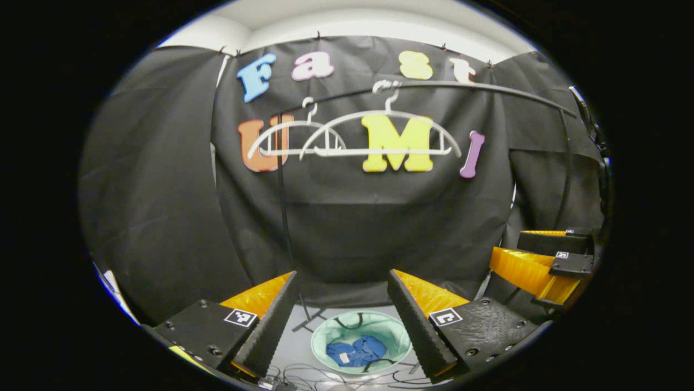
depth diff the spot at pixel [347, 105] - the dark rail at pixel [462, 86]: 0.492 m
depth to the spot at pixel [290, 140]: 0.761 m
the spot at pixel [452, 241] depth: 0.811 m
